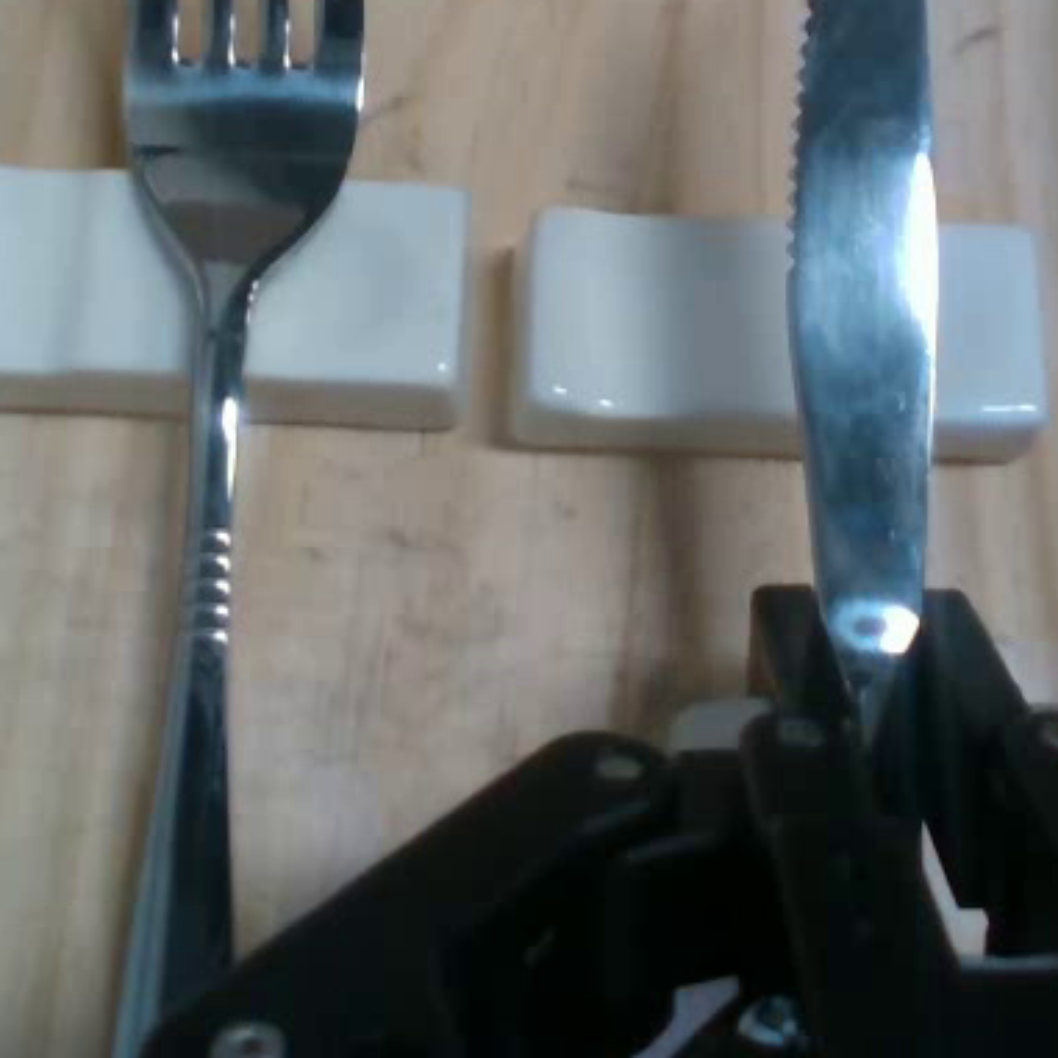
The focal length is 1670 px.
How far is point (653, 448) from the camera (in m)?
0.24
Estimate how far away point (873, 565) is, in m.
0.17
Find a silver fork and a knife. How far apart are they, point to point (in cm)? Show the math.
Silver fork: at (229, 165), depth ≈ 22.8 cm
Knife: at (865, 276), depth ≈ 17.6 cm
Difference across the image ≈ 7.9 cm
Depth difference = 22.8 - 17.6 = 5.2 cm
Distance = √(difference across the image² + depth difference²) = √(7.9² + 5.2²) = 9.5 cm
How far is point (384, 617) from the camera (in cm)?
23.2
